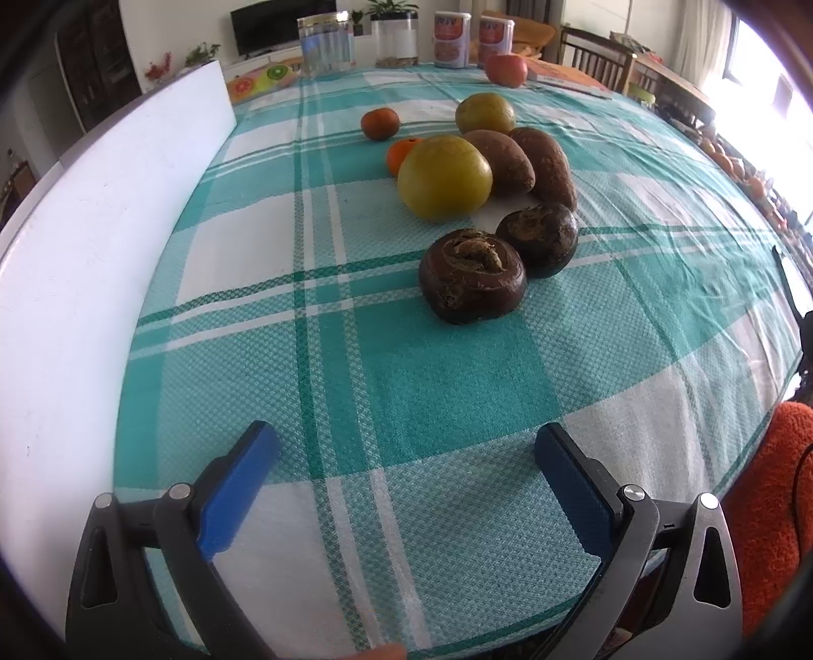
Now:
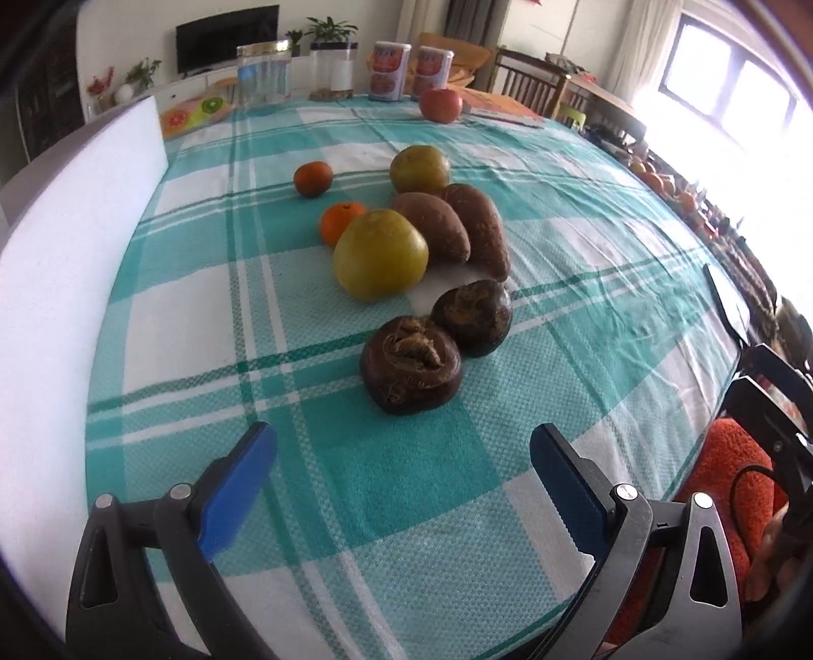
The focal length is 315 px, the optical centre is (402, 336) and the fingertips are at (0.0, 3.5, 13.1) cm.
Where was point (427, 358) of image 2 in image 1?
[487, 260]
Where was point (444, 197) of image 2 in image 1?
[509, 135]
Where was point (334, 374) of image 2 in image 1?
[391, 284]
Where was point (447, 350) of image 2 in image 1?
[510, 258]
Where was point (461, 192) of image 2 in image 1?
[525, 132]
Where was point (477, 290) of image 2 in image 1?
[542, 209]
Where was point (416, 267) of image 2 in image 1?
[479, 186]
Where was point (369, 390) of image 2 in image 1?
[427, 298]
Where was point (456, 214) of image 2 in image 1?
[520, 147]
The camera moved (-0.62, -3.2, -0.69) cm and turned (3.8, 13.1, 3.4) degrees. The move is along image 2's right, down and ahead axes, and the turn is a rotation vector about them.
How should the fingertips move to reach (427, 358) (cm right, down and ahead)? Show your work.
Match in image 1: (487, 260)
Lens distortion: small
Corrected for the turn = (487, 260) rotated by (-3.8, -13.1, -3.4) degrees = (409, 281)
Parallax in y = 281 − 358 = -77 px
Pixels from centre = 281 − 336 = -55 px
Depth = (focal length × move down − pixels from centre × move ahead) ÷ parallax = (315 × (-3.2) − (-55) × (-0.69)) ÷ (-77) = (-1008 − 37.95) ÷ (-77) = -1045.95 ÷ (-77) = 13.6 cm
Right of the camera = (x − centre x) × depth ÷ focal length = (427 − 402) × 13.6 ÷ 315 = 1.1 cm
Down from the camera = (y − centre y) × depth ÷ focal length = (358 − 336) × 13.6 ÷ 315 = 0.9 cm
Offset = (right, down, depth) − fingertips = (1.1, 0.9, 13.6) − (0.0, 3.5, 13.1) = (1.1, -2.6, 0.5) cm
Would closing now pinch that exact spot? no
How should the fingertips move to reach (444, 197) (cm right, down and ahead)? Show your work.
Match in image 1: (509, 135)
Lens distortion: too large to triangulate
Depth by eye ≈ 21.2 cm
Right of the camera ≈ 3.0 cm
Down from the camera ≈ -10.1 cm
Offset = (right, down, depth) − fingertips = (3.0, -10.1, 21.2) − (0.0, 3.5, 13.1) = (3.0, -13.6, 8.1) cm
Would closing now pinch that exact spot? no
